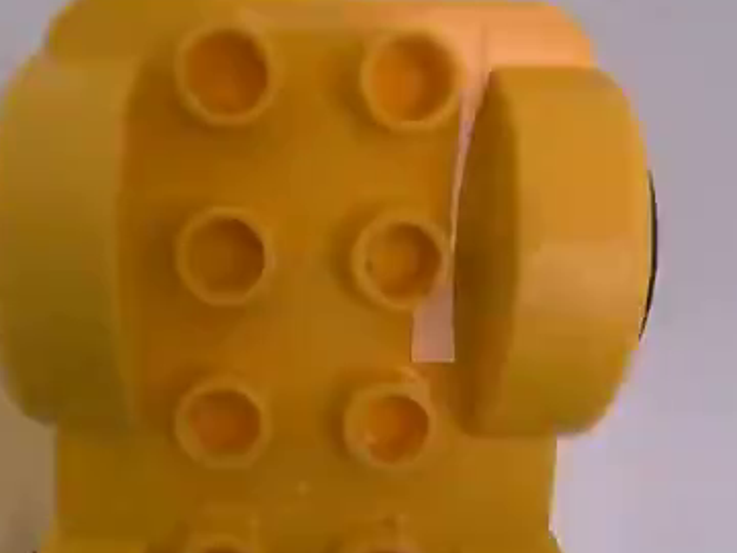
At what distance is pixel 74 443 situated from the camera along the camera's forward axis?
76mm

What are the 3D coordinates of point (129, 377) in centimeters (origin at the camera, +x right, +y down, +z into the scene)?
(-2.2, 0.9, 7.1)

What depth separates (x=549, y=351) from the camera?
0.070 metres

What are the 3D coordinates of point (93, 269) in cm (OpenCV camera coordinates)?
(-2.3, -0.1, 6.5)

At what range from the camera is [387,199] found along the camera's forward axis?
0.075 m

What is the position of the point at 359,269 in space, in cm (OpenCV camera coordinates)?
(-0.1, -0.1, 7.3)

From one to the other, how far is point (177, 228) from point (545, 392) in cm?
3.7

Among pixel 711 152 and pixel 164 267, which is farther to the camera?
pixel 711 152

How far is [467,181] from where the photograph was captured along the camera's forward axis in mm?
76

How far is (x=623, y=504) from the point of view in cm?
26.3

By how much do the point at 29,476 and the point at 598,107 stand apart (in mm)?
237

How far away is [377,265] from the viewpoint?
75 mm

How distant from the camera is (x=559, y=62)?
8.1cm

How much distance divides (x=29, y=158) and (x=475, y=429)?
0.047 meters

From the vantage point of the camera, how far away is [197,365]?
0.075m

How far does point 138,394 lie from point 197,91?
0.028 m

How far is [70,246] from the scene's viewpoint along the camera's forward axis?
6.4 centimetres

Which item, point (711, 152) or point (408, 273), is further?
point (711, 152)

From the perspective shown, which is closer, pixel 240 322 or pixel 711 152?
pixel 240 322

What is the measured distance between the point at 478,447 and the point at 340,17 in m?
0.043
